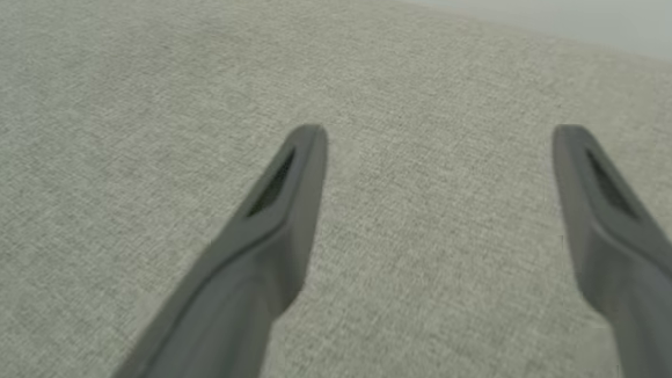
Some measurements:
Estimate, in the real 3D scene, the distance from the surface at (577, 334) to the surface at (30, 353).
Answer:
Approximately 15.7 cm
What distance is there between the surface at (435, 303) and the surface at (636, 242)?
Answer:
Approximately 10.2 cm
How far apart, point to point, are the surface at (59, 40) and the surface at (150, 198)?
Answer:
Approximately 16.8 cm
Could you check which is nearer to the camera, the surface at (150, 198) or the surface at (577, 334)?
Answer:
The surface at (577, 334)
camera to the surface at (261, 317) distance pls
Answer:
Approximately 8.2 cm
